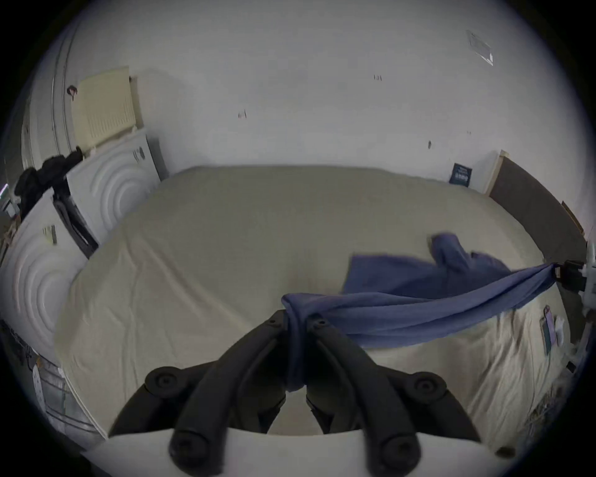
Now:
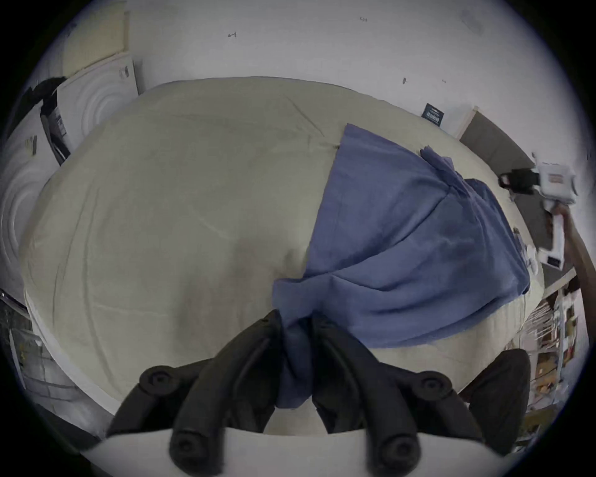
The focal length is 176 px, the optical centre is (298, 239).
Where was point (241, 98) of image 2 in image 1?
[251, 246]
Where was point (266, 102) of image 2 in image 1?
[278, 261]
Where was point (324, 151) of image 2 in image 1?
hidden
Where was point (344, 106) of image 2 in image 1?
[370, 235]
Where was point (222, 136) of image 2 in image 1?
hidden
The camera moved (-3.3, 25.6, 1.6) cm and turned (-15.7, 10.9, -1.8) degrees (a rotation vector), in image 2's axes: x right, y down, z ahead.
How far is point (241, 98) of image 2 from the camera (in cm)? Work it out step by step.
Match in image 1: (251, 246)
Lens distortion: too large to triangulate
Depth by eye ≈ 32.7 cm
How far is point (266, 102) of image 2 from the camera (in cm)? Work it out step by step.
Match in image 1: (278, 261)
Lens distortion: too large to triangulate
Depth by eye ≈ 31.7 cm
